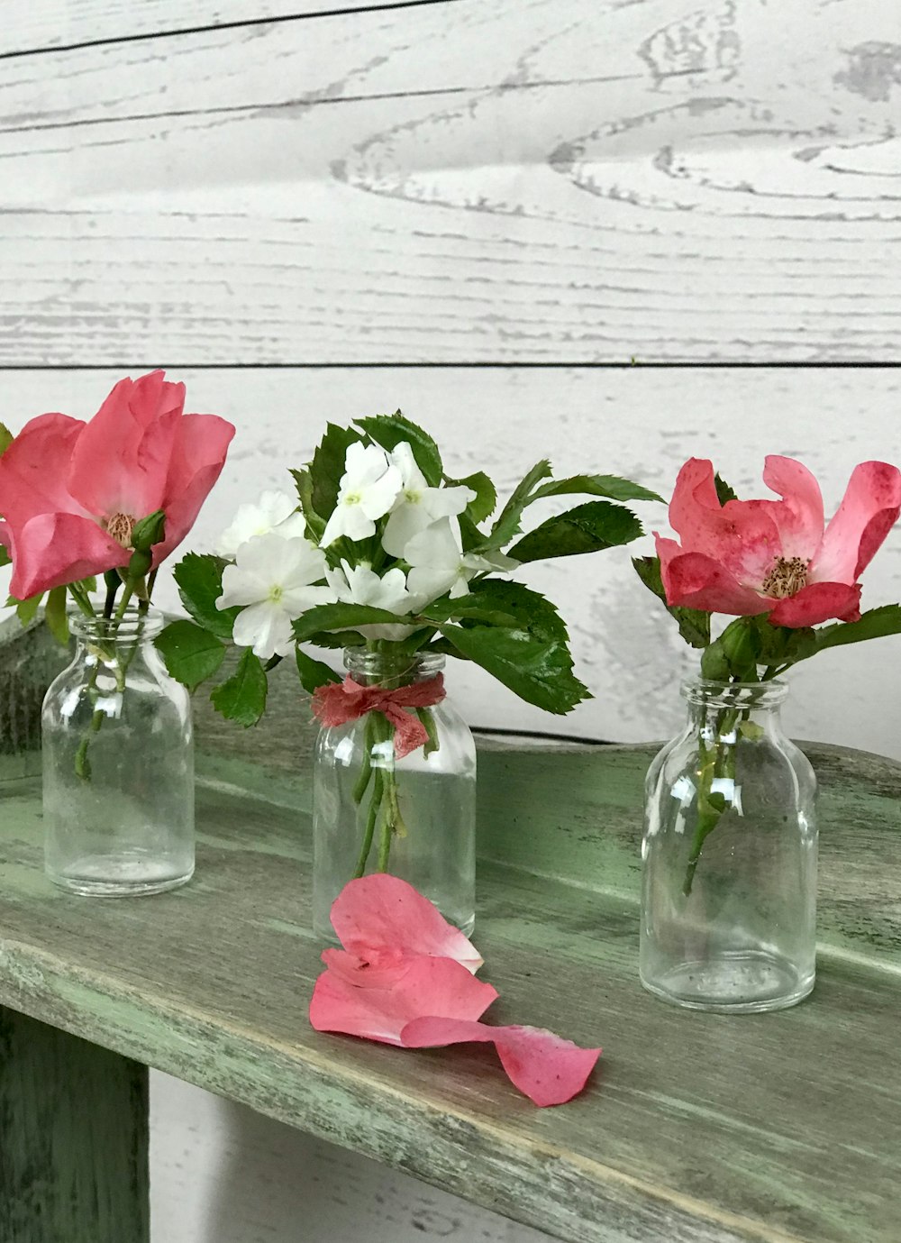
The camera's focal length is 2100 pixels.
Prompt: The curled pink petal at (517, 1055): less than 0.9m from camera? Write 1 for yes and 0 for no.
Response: 1

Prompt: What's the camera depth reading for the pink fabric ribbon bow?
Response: 0.643m.

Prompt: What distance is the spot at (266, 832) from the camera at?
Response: 0.785m.

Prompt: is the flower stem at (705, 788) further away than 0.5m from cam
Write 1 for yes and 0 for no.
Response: 1

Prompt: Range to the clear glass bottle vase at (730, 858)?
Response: 0.615m.

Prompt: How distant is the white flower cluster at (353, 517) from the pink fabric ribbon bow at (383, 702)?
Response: 0.064m.

